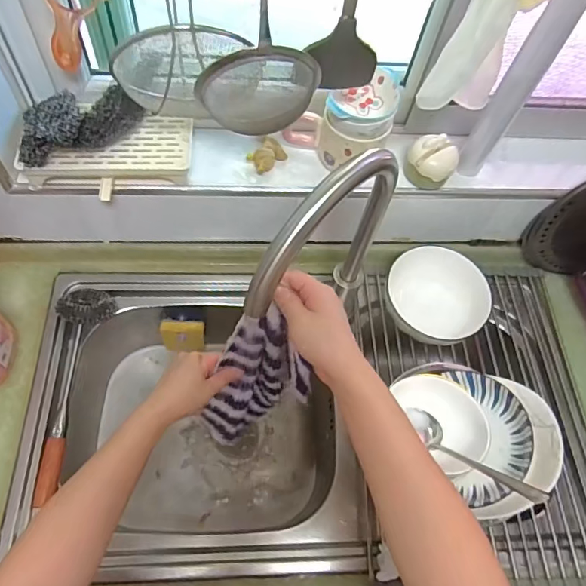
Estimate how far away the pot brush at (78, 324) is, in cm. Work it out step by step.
Edge pixels: (102, 290), (31, 504)
True span across the line of sight ≈ 31.4 cm
Apparent span = √((102 - 31)² + (504 - 290)²) = 225 px
Focal length ≈ 470 px
Depth = focal length · true span / apparent span = 470 · 31.4 / 225 = 65.6 cm
